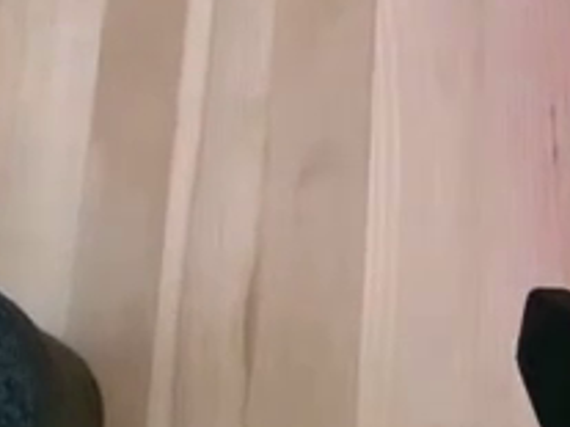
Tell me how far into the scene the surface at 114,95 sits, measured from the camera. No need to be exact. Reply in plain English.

The distance between the lens and the surface at 114,95 is 449mm.

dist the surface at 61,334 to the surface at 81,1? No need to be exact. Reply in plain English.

The real-world distance between the surface at 61,334 and the surface at 81,1 is approximately 179mm.

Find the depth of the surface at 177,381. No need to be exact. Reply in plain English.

Measured from the camera, the surface at 177,381 is 406mm away.

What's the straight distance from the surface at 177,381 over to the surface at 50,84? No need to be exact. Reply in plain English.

Measured in 3D, the distance from the surface at 177,381 to the surface at 50,84 is 172mm.

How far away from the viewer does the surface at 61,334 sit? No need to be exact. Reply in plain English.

The scene depth at the surface at 61,334 is 424mm.

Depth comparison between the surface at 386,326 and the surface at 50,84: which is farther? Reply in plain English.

Comparing the surface at 386,326 with the surface at 50,84, the object at greater depth is the surface at 50,84.

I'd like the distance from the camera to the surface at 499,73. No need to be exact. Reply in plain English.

In camera coordinates, the surface at 499,73 has a depth of 406mm.

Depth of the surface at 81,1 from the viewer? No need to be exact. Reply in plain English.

Looking through the camera, the surface at 81,1 is about 467mm away.

